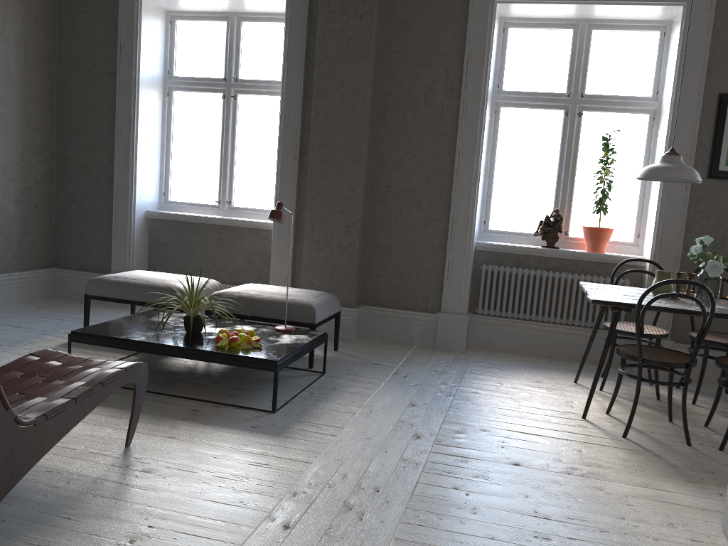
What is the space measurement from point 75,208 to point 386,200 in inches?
118

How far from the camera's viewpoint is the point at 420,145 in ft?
16.8

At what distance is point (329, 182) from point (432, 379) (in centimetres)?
184

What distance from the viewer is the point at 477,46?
4.90 metres

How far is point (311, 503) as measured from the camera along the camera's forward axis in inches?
97.0

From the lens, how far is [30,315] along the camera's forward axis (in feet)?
17.1

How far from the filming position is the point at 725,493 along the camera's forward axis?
2.88 meters

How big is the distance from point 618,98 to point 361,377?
3076 mm

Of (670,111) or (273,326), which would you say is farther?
(670,111)

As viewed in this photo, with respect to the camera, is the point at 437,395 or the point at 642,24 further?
the point at 642,24

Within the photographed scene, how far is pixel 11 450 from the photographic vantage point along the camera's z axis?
2.18m

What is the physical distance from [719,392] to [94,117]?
5.49 meters

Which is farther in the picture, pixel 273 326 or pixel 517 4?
pixel 517 4

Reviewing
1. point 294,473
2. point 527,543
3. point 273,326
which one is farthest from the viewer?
point 273,326

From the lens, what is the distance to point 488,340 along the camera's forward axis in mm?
5344

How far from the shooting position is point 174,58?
5945 millimetres

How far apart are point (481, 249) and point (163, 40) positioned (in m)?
3.55

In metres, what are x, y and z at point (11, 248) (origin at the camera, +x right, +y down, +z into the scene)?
(-3.32, -0.21, 5.49)

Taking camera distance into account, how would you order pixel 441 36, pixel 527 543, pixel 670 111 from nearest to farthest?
1. pixel 527 543
2. pixel 670 111
3. pixel 441 36

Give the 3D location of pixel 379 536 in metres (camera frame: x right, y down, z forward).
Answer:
(-0.04, 0.95, 2.27)

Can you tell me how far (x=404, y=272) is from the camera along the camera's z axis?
5.24 metres

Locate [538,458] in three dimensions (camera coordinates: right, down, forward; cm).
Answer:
(73, 92, 311)

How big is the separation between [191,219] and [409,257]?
211cm
